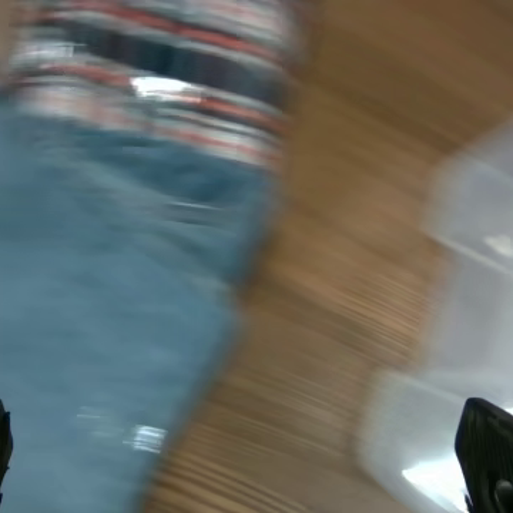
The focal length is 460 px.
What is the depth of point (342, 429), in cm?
30.1
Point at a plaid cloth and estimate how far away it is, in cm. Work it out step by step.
Pixel: (166, 69)
Opposite edges: (20, 28), (287, 84)
Span in pixels = √((287 − 20)² + (84 − 28)²) = 273 px
Real span ≈ 17.2 cm
Depth = focal length × real span / span in pixels = 460 × 17.2 / 273 = 29.0 cm
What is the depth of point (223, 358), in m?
0.287
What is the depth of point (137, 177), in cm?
28.6
